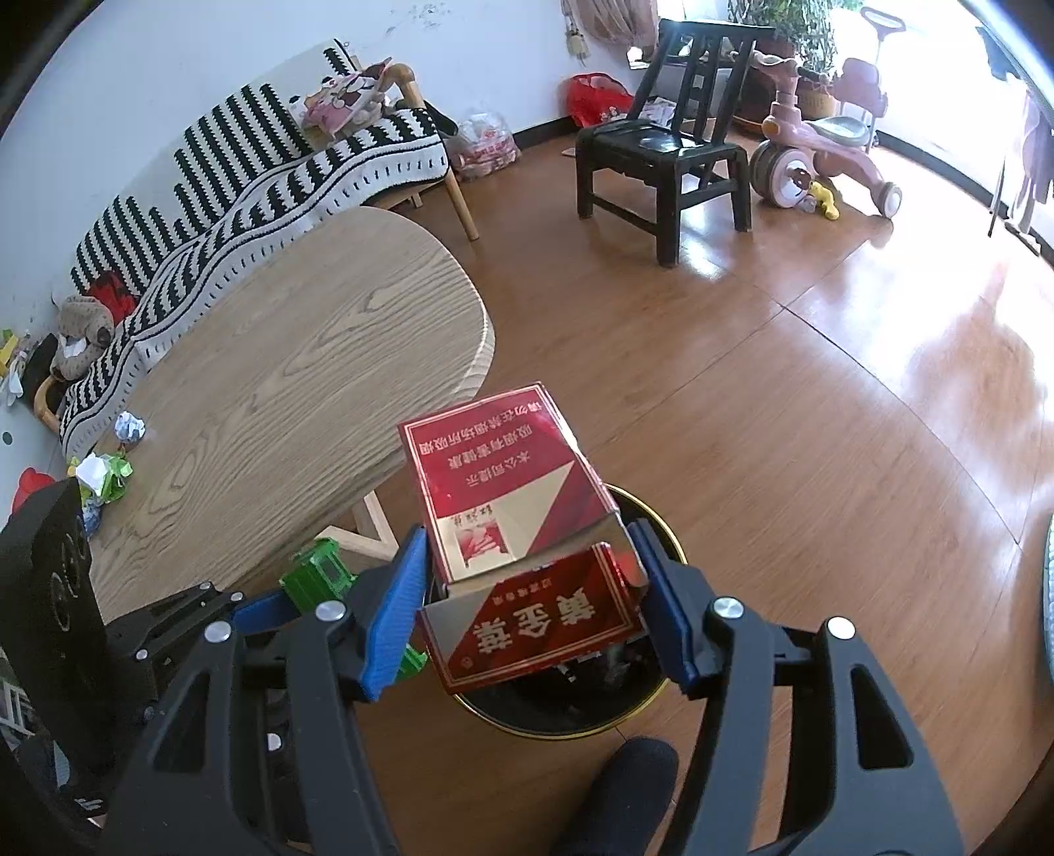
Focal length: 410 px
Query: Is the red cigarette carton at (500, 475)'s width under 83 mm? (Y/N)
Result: Y
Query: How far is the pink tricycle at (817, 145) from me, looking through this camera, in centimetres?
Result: Around 76.7 cm.
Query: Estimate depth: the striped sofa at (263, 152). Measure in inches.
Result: Around 37.7 in.
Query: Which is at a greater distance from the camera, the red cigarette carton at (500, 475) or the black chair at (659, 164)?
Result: The black chair.
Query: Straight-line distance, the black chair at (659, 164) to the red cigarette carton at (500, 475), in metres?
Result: Looks like 0.913 m.
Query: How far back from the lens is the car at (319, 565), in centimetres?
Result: The camera is 14.6 cm from the car at (319, 565).
